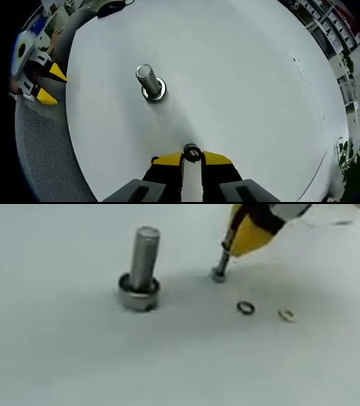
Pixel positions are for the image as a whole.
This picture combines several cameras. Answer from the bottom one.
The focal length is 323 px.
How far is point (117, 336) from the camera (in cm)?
24.6
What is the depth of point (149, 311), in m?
0.276
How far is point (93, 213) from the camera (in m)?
0.402
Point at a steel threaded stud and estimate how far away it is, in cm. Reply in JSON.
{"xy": [145, 262], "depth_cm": 25.0}
